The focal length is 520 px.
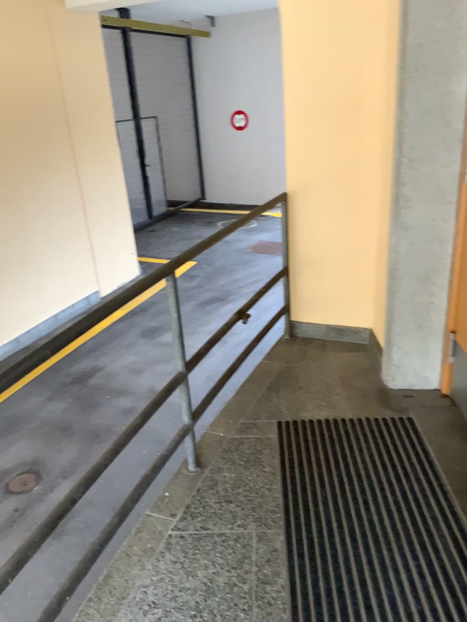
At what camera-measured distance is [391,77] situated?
8.54ft

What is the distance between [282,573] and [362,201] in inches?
78.1

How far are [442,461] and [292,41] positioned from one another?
2.21 meters

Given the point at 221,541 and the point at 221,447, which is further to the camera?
the point at 221,447

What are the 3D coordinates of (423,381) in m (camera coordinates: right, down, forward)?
(0.98, 0.40, 2.64)

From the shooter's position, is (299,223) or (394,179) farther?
(299,223)

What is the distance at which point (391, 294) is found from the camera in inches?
101

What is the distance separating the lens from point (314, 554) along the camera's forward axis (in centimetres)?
178

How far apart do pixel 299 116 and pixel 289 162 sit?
0.26 m

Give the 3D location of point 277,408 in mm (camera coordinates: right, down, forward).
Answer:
(227, 527, 2615)

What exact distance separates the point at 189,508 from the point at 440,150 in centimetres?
179

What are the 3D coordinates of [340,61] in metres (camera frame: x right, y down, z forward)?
(0.56, -1.27, 2.69)

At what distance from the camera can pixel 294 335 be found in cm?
336

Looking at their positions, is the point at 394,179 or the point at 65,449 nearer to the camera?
the point at 394,179

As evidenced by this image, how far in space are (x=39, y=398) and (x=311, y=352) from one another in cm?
264

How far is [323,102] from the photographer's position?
2.79 meters

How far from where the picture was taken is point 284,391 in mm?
2764

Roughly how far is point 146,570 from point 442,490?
1151 mm

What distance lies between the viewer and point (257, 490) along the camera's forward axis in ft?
6.82

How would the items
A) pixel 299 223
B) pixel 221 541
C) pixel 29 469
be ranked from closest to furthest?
pixel 221 541 → pixel 299 223 → pixel 29 469

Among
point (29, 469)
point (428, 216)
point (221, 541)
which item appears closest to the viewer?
point (221, 541)

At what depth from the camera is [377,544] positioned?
179 centimetres

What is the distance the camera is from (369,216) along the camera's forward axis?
9.60 feet
